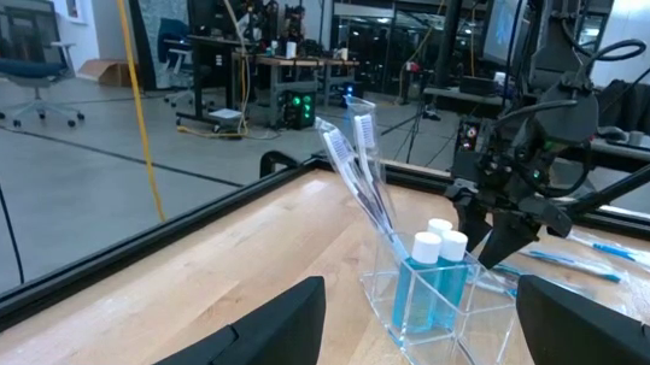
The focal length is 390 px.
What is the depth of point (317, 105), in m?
4.22
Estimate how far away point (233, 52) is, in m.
3.39
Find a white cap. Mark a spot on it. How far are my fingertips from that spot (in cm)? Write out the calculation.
Where the fingertips would meet: at (419, 289), depth ≈ 11.0 cm
White cap: at (426, 247), depth ≈ 33.6 cm
Ahead = object depth - fingertip depth = 33.6 - 11.0 = 22.6 cm
Right of the fingertips ≈ 2.7 cm
Down from the fingertips ≈ 0.4 cm
Total distance = sqrt(ahead^2 + right^2 + down^2) = sqrt(22.6^2 + 2.7^2 + 0.4^2) = 22.8 cm
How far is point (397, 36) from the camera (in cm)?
388.3
